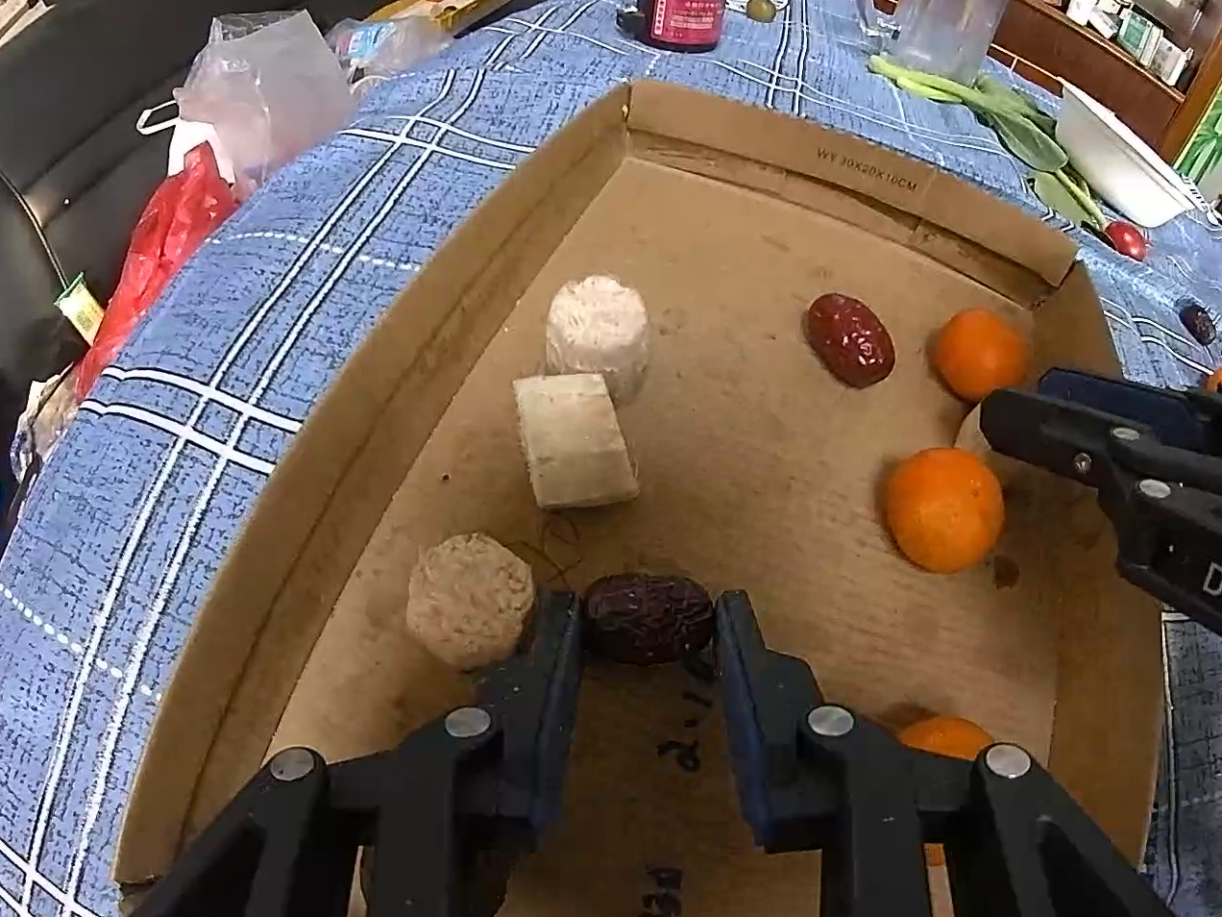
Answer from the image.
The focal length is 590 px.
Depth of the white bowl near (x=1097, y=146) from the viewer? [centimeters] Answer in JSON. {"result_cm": 27.7}
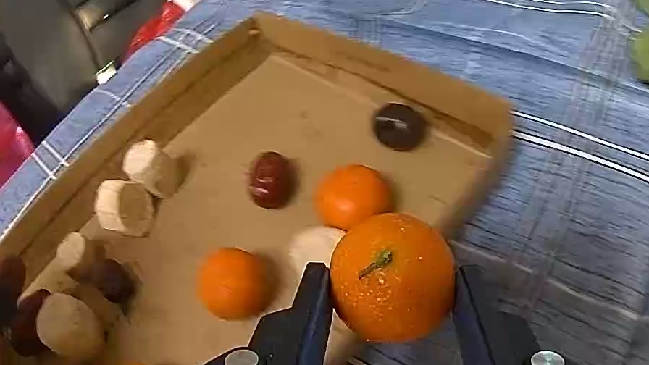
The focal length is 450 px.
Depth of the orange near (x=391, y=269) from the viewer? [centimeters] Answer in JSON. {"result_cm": 10.6}
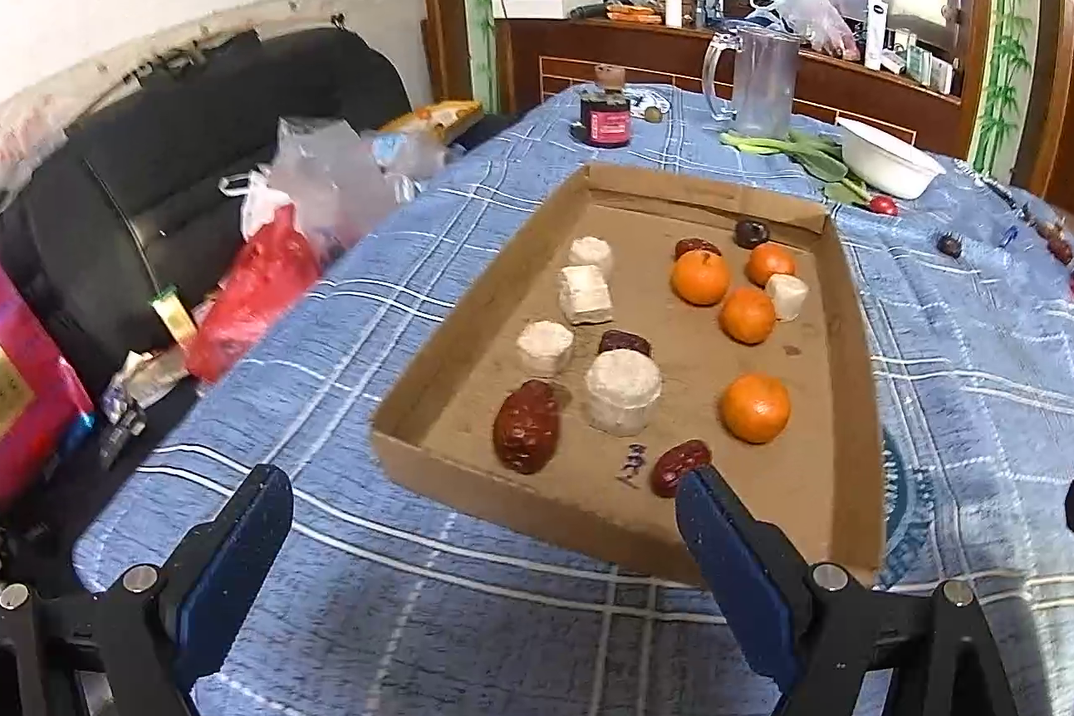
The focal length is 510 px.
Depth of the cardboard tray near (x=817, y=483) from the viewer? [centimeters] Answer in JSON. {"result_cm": 18.8}
